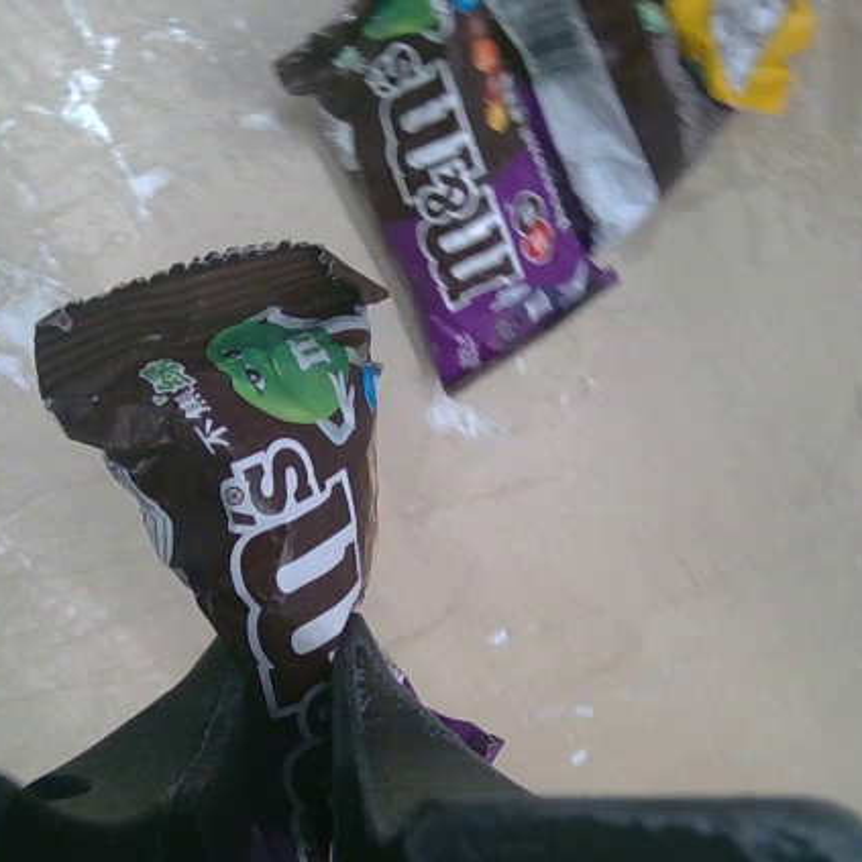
To close the sideways distance to the yellow wrapper located at x=740, y=41, should the arm shift left or right as seen by the wrist camera? right
If paint floods the photo upward from the bottom, does the yellow wrapper located at x=740, y=41 stay clear of it longer than the dark purple candy packet located at x=282, y=500? yes
Sliding the dark purple candy packet located at x=282, y=500 straight sideways in the image until it meets the yellow wrapper located at x=740, y=41, which direction would it travel: right or left? right
Which of the dark purple candy packet located at x=282, y=500 or the yellow wrapper located at x=740, y=41 would a ball rolled straight from the camera at constant speed take longer to hit, if aimed at each in turn? the yellow wrapper
